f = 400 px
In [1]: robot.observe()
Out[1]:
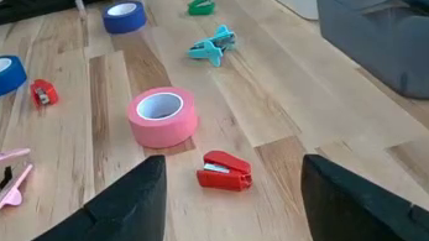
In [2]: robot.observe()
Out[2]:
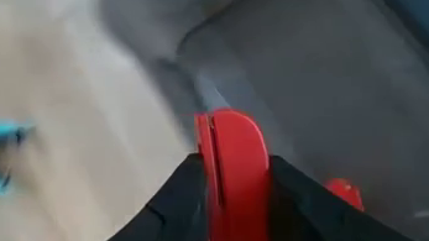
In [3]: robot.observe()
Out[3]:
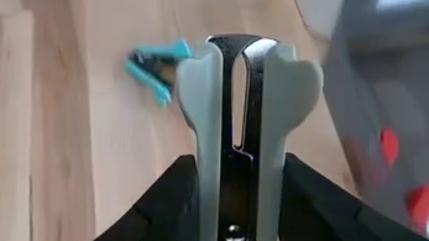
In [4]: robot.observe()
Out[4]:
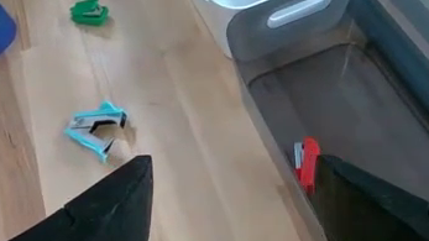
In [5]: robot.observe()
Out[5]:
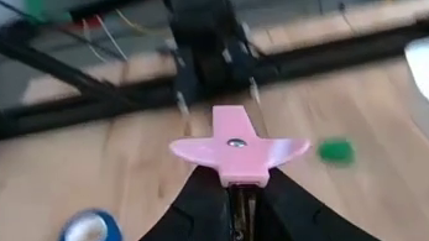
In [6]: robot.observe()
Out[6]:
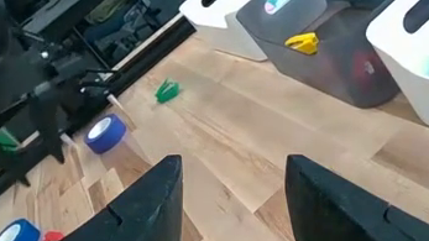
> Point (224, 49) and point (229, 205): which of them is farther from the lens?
Point (224, 49)
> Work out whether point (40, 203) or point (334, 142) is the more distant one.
Point (40, 203)
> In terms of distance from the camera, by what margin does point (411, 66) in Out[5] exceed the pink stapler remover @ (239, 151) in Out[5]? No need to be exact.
362 mm
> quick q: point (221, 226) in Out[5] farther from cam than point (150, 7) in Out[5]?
Nope
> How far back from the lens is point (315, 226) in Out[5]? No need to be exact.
67 mm
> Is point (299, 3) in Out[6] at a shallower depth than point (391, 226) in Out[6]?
Nope
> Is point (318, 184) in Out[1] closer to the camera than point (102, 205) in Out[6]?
Yep
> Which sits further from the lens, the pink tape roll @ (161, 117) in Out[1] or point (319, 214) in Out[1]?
The pink tape roll @ (161, 117) in Out[1]
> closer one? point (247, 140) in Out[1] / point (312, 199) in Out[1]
Point (312, 199) in Out[1]
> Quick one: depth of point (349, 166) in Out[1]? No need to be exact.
302 mm
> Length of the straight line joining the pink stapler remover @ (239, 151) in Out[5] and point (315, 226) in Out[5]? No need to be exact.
32 mm
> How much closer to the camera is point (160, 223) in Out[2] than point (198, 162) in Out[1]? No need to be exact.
259 mm
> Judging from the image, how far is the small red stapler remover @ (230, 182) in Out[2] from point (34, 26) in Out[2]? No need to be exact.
238 mm
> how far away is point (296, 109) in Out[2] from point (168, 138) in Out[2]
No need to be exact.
77 mm
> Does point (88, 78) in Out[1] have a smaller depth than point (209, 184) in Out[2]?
Nope
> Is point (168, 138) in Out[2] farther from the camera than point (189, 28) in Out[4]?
Nope
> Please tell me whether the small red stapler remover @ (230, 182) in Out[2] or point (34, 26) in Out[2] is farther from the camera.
Point (34, 26) in Out[2]
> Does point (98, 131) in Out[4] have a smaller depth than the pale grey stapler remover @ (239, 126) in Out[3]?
Nope
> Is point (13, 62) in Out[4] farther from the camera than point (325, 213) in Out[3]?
Yep
